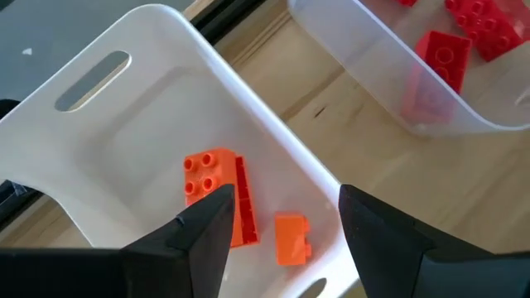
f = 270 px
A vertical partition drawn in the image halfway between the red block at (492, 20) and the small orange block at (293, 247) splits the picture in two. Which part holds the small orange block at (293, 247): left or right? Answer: Left.
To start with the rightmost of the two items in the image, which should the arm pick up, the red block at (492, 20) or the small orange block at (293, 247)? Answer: The red block.
